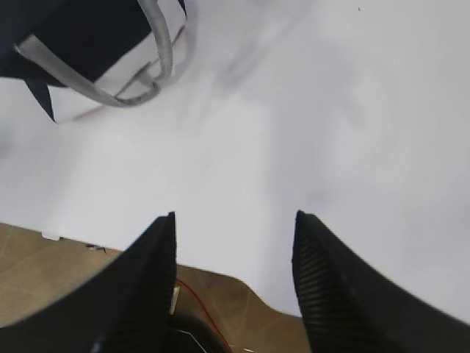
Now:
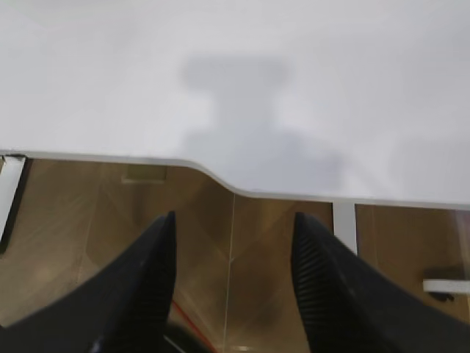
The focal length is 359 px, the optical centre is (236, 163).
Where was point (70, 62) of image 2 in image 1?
[162, 190]
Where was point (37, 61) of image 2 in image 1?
[138, 186]
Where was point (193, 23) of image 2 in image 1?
[257, 169]
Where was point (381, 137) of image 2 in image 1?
hidden
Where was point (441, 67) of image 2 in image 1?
[452, 242]
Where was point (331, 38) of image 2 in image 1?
[365, 200]
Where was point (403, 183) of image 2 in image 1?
hidden
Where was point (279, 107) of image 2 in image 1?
hidden
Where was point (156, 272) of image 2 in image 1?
on the gripper
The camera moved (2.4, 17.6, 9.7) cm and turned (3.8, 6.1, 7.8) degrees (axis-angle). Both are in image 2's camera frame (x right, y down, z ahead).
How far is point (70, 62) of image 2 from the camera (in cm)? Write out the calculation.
Same point in image 1: (162, 190)
Lens distortion: small
With the camera's turn undone = (162, 190) rotated by (-3.8, -6.1, -7.8) degrees = (127, 228)
Disparity in y = 228 - 62 = 166 px
Pixels from centre = 228 - 163 = 65 px
Depth = (focal length · move down - pixels from centre · move ahead) / disparity = (359 · 17.6 - 65 · 9.7) / 166 = (6318.4 - 630.5) / 166 = 5687.9 / 166 = 34.3 cm
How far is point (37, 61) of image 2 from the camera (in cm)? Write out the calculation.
Same point in image 1: (138, 186)
Lens distortion: small
With the camera's turn undone = (138, 186) rotated by (-3.8, -6.1, -7.8) degrees = (101, 228)
Disparity in y = 228 - 61 = 167 px
Pixels from centre = 228 - 163 = 65 px
Depth = (focal length · move down - pixels from centre · move ahead) / disparity = (359 · 17.6 - 65 · 9.7) / 167 = (6318.4 - 630.5) / 167 = 5687.9 / 167 = 34.1 cm
